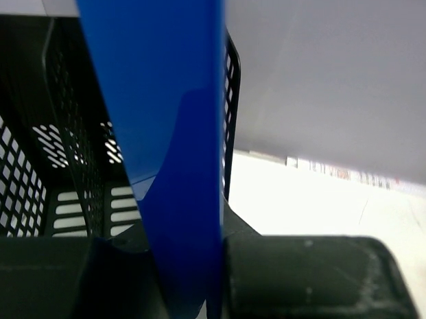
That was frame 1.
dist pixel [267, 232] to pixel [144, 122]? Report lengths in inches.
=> About 16.7 in
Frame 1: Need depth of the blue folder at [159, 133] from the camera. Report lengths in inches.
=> About 1.9 in
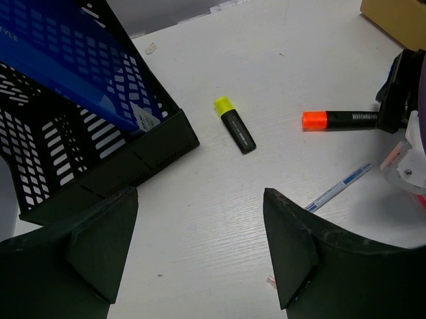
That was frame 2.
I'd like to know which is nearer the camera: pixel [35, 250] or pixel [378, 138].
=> Pixel [35, 250]
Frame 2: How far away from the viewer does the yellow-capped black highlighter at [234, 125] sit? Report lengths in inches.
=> About 16.4 in
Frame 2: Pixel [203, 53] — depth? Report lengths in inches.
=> About 20.5 in
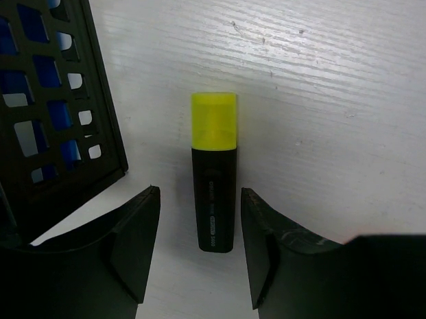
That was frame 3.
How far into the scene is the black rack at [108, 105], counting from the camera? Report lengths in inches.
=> About 6.7 in
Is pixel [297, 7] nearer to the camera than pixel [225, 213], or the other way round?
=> Pixel [297, 7]
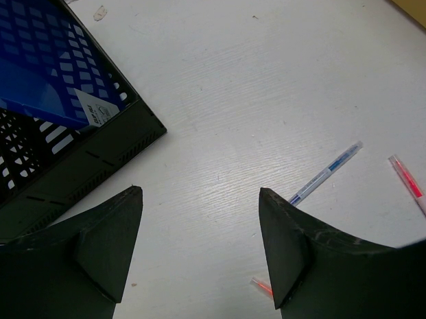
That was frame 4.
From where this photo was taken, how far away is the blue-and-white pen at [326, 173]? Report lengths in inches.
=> About 12.8 in
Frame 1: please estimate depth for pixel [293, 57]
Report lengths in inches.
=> About 16.3 in
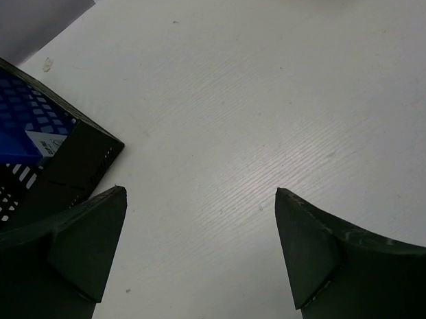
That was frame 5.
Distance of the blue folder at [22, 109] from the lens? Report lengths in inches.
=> About 16.3 in
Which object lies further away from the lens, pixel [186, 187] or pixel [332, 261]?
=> Pixel [186, 187]
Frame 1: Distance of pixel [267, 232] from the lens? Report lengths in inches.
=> About 17.2 in
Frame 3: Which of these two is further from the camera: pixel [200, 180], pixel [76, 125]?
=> Pixel [200, 180]
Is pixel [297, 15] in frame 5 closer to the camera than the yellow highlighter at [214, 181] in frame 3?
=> No
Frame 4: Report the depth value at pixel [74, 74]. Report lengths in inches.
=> About 14.3 in
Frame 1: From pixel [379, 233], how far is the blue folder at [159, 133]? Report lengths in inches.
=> About 20.9 in
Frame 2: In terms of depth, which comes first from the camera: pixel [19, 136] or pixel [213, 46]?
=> Pixel [19, 136]
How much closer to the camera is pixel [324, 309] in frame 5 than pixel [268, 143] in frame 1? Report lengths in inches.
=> 18.5 in
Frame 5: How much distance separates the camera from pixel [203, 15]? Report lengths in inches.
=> About 16.8 in
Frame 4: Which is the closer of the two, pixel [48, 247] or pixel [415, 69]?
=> Pixel [48, 247]
